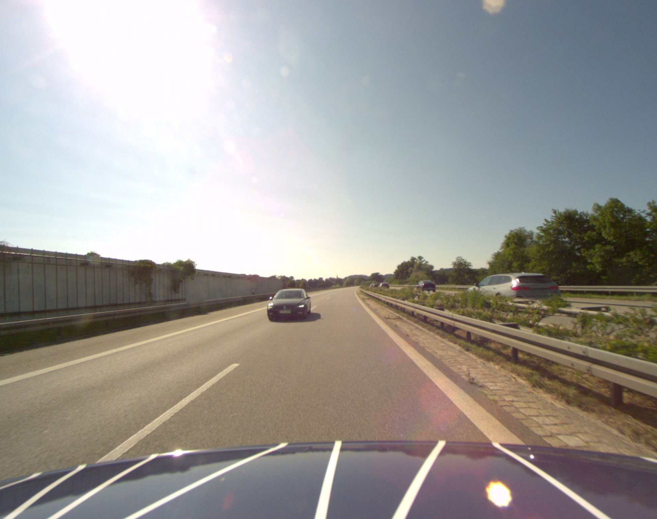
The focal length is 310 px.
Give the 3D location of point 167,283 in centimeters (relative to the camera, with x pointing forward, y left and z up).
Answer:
(1960, 1009, -158)

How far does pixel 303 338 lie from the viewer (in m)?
9.50

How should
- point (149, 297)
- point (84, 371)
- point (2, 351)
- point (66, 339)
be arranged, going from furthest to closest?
1. point (149, 297)
2. point (66, 339)
3. point (2, 351)
4. point (84, 371)

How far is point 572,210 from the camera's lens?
4347 centimetres

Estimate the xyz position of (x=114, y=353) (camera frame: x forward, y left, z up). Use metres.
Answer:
(8.16, 5.69, -2.52)

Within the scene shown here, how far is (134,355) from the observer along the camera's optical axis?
782 cm

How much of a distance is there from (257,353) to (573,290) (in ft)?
27.8

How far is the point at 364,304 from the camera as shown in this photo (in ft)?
79.7

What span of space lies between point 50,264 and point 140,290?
16.6 ft

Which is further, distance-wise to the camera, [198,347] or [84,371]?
[198,347]

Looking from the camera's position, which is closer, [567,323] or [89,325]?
[567,323]

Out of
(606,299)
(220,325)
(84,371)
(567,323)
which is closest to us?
(567,323)

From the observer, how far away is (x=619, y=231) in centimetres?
3685

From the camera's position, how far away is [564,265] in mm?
42375

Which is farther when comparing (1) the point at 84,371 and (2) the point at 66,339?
(2) the point at 66,339

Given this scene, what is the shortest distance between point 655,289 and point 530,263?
155 feet

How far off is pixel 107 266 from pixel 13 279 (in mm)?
4243

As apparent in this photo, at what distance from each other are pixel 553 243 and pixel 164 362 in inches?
2113

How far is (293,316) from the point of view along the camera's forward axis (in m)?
13.8

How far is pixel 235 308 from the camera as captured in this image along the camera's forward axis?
77.8 feet

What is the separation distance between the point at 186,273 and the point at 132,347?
13.0 meters

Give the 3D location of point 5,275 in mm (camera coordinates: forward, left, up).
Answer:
(10335, 10502, -571)

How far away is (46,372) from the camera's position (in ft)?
21.1
